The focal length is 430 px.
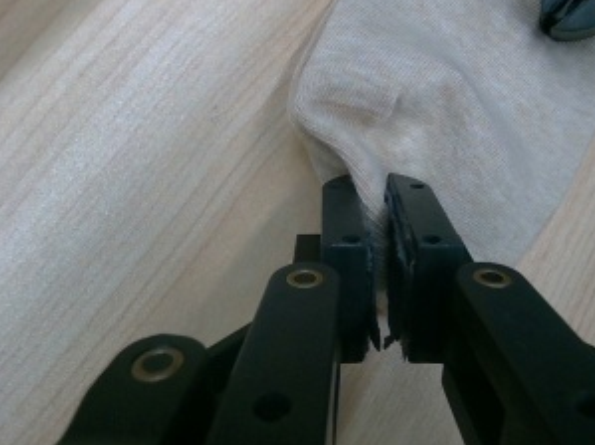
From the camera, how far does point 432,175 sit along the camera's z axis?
0.097m

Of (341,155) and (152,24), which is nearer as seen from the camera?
(341,155)

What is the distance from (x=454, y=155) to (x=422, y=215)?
0.080ft

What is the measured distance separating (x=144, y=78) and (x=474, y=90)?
0.082 meters

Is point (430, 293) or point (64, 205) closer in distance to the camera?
point (430, 293)

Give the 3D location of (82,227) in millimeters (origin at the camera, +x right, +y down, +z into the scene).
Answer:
(-50, 1, 106)

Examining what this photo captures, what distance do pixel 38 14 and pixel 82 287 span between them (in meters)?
0.068

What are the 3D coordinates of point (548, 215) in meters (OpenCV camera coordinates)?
(0.072, -0.002, 0.116)

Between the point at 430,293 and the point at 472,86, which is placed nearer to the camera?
the point at 430,293

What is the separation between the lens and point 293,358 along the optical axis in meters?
0.058

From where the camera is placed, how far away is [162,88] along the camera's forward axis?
11.3 centimetres

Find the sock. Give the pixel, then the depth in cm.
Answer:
(458, 90), 9.5 cm

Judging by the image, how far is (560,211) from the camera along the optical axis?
11.7 centimetres

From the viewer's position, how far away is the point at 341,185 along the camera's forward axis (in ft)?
0.312

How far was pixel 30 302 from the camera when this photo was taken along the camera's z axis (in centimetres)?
10.3

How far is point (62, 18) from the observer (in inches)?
4.45

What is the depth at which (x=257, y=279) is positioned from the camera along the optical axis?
0.108 meters

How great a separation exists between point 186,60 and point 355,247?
7.1cm
